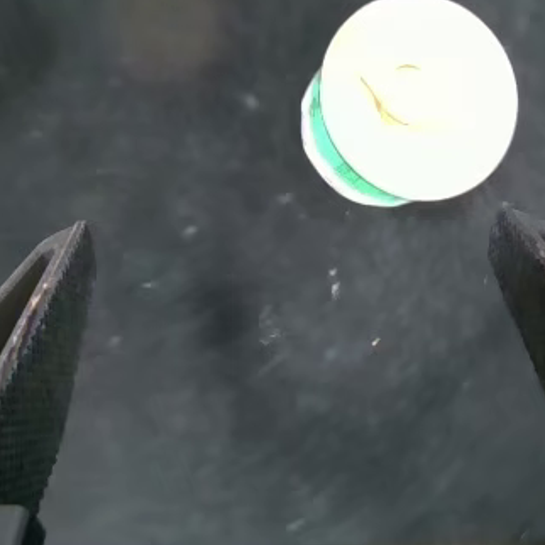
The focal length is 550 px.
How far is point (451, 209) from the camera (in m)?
0.211
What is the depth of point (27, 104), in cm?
19.0
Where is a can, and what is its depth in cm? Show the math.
Pixel: (412, 99)
Edges: (324, 62), (505, 153)
Span in pixels = √((505 − 324)² + (153 − 62)²) = 203 px
Physical span ≈ 6.6 cm
Distance = focal length × physical span ÷ span in pixels = 550 × 6.6 ÷ 203 = 17.9 cm
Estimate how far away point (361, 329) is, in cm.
20.2
